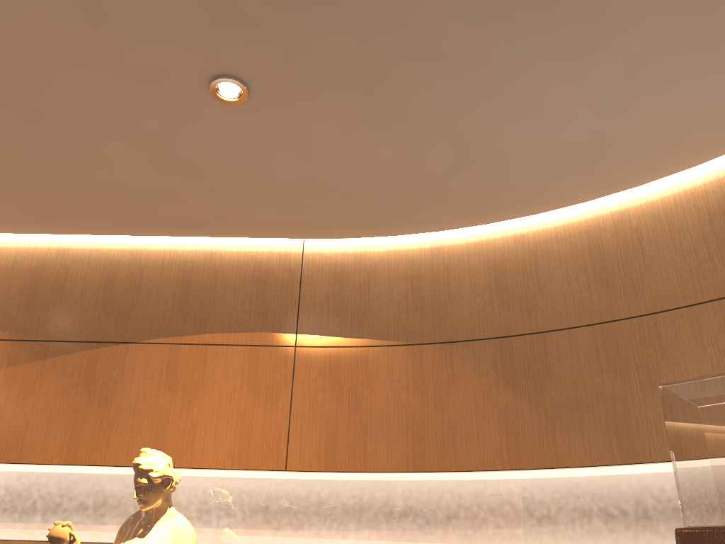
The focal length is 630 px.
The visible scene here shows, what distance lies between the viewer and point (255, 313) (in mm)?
4008

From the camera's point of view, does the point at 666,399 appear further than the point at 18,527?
No

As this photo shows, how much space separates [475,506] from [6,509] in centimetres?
259

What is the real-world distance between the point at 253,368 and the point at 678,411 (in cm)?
240

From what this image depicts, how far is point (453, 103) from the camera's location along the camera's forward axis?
292 cm

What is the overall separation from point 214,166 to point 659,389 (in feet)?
7.95

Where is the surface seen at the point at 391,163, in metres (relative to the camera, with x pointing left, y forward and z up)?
(-0.15, 3.36, 0.58)

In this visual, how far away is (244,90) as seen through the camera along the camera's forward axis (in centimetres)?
286

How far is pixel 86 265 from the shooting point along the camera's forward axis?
4175mm

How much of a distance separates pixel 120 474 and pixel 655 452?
287 cm

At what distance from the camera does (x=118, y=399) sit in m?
3.77

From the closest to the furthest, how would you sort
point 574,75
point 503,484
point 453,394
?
point 574,75, point 503,484, point 453,394

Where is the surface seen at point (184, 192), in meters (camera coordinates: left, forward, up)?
(1.04, 3.67, 0.47)

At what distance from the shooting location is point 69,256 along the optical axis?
4.21 m

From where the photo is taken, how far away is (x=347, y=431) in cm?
365

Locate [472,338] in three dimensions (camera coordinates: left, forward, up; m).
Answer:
(-0.65, 3.72, -0.40)

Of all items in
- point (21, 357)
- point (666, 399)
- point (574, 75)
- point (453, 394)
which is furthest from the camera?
point (21, 357)

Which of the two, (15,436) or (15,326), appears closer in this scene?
(15,436)

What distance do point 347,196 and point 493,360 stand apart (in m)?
1.27

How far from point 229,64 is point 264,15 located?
0.33 meters

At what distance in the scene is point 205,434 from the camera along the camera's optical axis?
3674 millimetres

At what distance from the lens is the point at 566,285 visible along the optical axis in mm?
3606

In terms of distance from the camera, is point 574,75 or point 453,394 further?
point 453,394
